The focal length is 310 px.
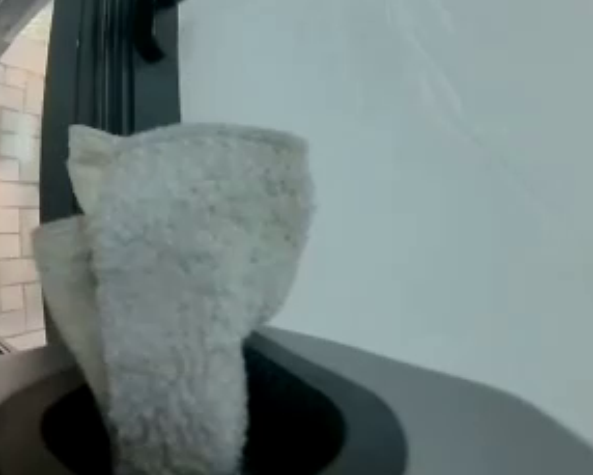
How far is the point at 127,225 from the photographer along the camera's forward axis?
0.069 m

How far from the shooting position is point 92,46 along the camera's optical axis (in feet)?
0.560

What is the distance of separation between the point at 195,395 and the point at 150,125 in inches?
7.60

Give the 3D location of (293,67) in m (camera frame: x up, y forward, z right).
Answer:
(0.113, 0.193, 0.002)

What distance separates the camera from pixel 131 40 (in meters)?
0.180

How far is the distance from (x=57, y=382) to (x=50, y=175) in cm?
19.9

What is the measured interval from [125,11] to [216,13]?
0.075m

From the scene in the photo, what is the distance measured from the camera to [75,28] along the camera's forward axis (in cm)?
17.3

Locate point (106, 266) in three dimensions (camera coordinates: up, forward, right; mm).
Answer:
(-9, 67, -45)

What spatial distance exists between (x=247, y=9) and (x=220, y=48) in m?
0.038

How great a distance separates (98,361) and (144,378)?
0.013 metres

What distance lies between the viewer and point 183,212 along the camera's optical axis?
75 mm

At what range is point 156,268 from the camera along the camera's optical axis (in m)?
0.072

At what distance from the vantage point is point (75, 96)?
0.175 m

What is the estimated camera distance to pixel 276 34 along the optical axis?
193mm

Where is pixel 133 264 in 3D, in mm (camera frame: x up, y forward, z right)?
(-8, 69, -39)

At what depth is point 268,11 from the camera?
0.631 ft
